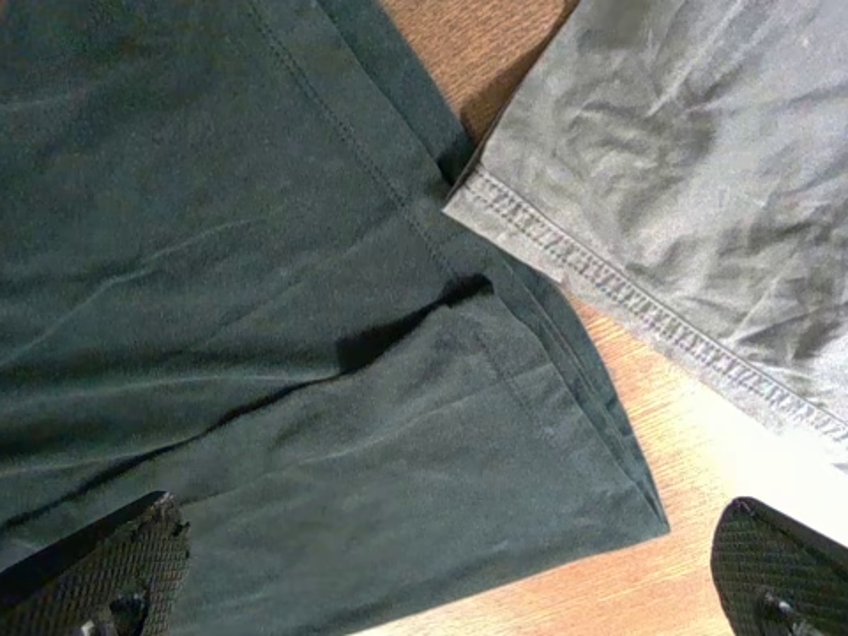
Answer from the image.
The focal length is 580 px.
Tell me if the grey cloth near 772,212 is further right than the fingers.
Yes.
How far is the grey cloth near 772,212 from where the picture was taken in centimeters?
Approx. 21.2 cm.
